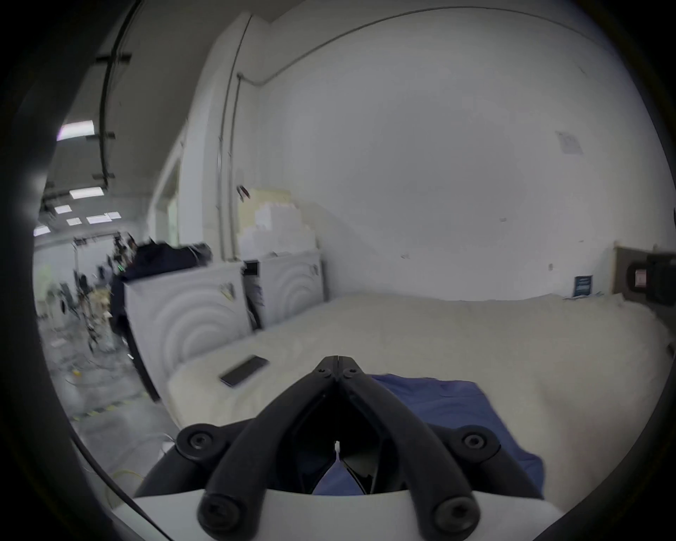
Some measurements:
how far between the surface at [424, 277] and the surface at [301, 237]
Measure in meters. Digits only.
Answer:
0.87
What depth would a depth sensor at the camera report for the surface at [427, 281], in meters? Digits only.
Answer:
1.20
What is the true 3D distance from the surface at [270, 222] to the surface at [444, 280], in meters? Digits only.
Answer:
1.12
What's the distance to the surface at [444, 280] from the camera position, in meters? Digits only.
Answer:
1.14
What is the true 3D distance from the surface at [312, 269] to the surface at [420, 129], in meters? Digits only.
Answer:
1.23
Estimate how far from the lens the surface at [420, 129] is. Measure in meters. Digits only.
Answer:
1.04
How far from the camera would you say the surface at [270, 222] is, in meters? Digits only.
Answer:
1.12
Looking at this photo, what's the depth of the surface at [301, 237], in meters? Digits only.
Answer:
1.37
